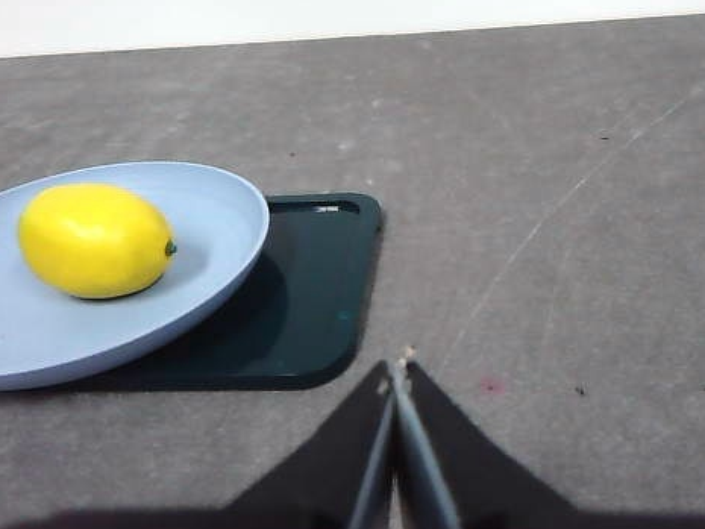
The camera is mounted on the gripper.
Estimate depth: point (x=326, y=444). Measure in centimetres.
Approximately 9.6 cm.
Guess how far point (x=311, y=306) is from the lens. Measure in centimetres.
Approximately 34.1 cm.
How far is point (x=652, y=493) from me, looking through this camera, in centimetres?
Approximately 23.9 cm.
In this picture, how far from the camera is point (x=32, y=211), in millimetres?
Approximately 340 mm.
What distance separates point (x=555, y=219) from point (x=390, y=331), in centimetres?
Approximately 13.2 cm.
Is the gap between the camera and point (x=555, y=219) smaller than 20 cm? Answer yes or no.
No.
